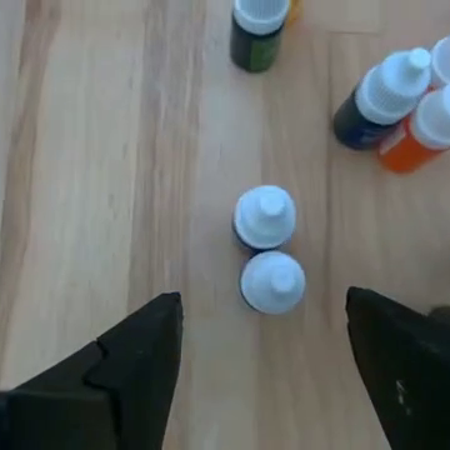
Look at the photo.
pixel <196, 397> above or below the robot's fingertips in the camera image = below
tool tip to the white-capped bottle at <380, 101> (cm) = 7
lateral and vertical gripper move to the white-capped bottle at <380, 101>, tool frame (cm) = 4 right, 5 up
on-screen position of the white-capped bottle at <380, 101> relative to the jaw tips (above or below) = above
